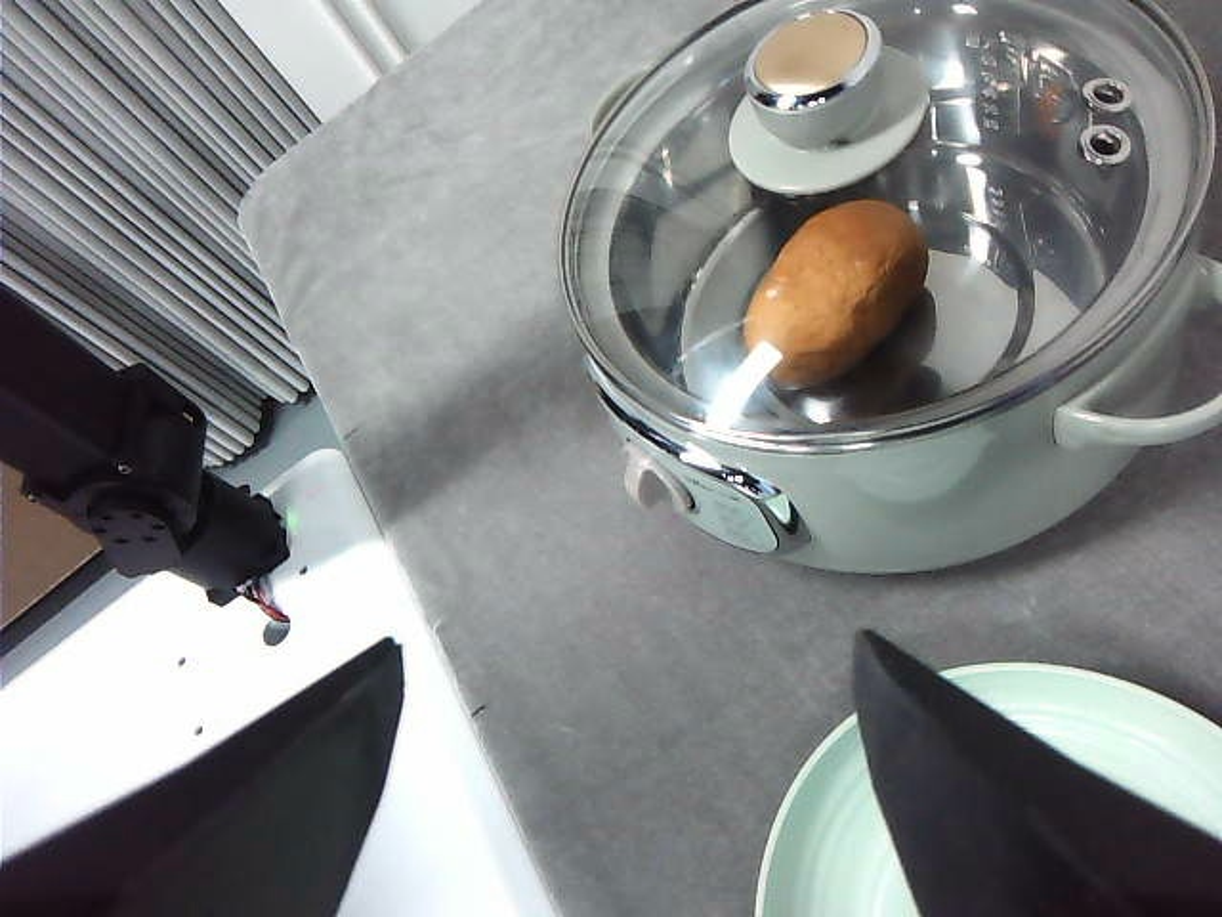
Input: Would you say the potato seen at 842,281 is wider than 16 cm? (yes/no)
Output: No.
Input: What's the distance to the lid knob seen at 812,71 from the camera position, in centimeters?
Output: About 28.8 cm.
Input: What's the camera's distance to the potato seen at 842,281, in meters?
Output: About 0.358 m.
